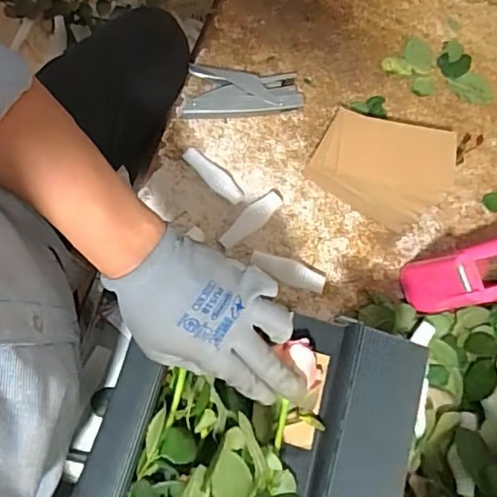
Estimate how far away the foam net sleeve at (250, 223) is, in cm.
63.6
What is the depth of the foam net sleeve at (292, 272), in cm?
61.5
